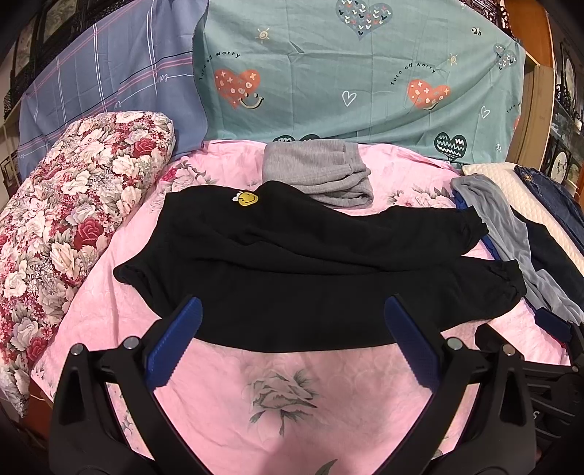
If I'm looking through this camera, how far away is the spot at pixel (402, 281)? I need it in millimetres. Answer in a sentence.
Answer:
The distance between the lens and the spot at pixel (402, 281) is 324 millimetres.
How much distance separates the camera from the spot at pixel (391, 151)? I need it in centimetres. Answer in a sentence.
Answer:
Seen from the camera, the spot at pixel (391, 151) lies at a depth of 60.7 centimetres.
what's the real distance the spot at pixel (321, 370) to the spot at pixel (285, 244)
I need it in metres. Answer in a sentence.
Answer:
Taking depth into account, the spot at pixel (321, 370) and the spot at pixel (285, 244) are 0.186 metres apart.
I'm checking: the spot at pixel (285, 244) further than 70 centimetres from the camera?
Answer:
no
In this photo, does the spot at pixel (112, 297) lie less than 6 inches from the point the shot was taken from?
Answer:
no
